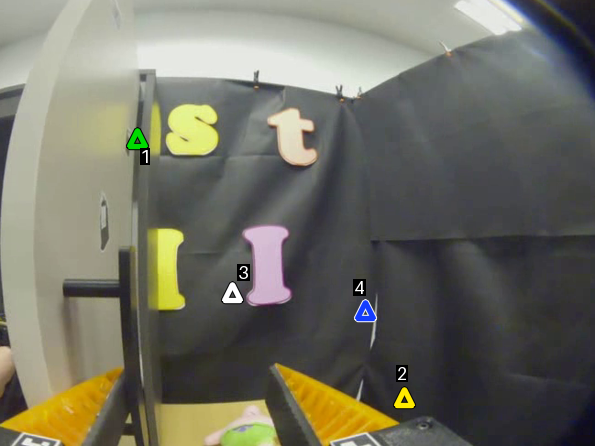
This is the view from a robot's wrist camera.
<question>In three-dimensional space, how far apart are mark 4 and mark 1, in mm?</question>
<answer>980</answer>
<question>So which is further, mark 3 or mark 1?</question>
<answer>mark 3</answer>
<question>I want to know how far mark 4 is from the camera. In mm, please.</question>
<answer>1052</answer>
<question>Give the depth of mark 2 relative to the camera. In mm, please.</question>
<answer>844</answer>
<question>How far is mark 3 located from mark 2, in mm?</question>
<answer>776</answer>
